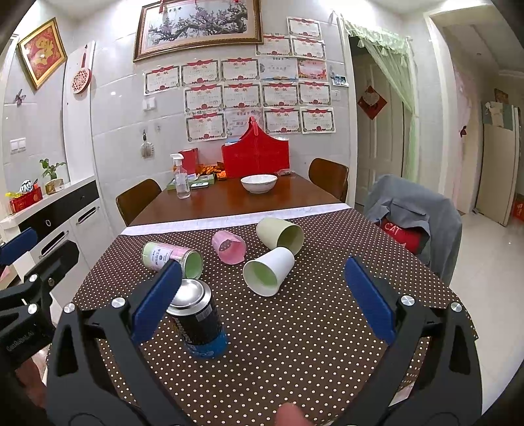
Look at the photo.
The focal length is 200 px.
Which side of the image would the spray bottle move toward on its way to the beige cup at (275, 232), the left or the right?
right
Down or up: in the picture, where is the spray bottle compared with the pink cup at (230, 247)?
up
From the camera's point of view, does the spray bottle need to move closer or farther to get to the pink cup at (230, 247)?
closer
